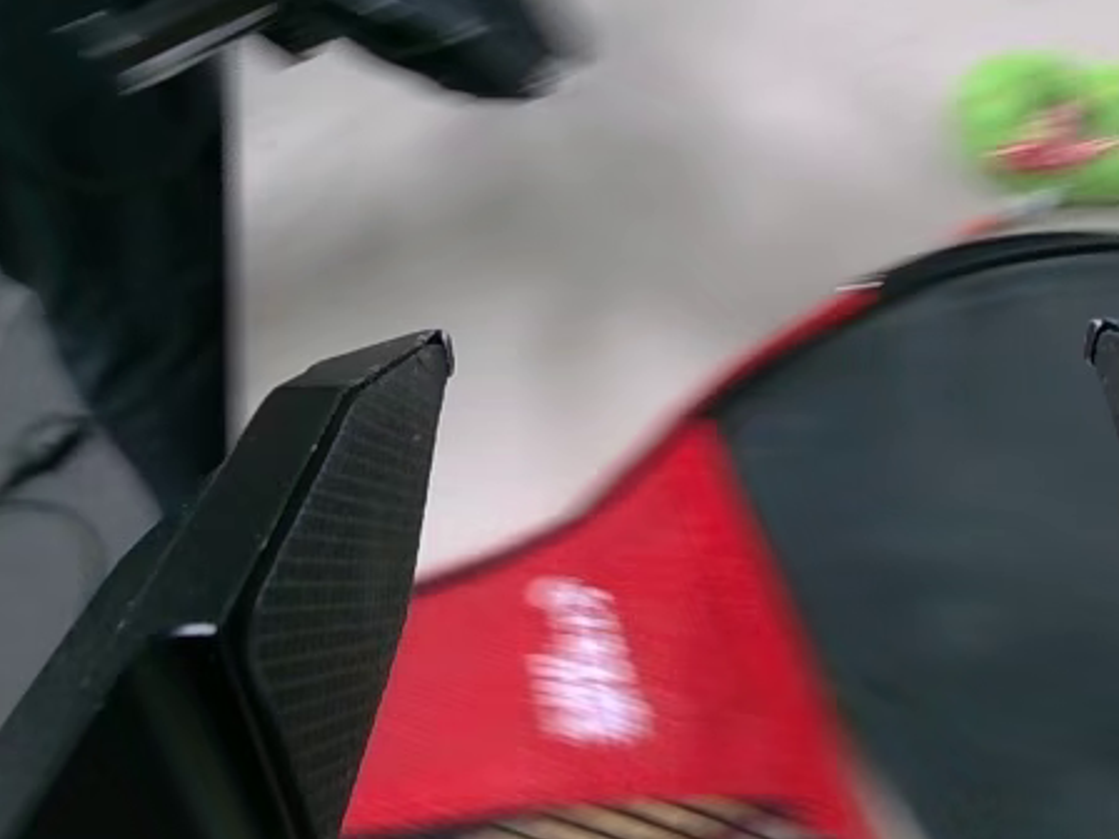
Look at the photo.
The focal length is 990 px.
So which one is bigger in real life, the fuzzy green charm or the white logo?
The fuzzy green charm.
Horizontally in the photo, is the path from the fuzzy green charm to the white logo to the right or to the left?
Left.
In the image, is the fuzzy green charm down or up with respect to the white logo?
Up.
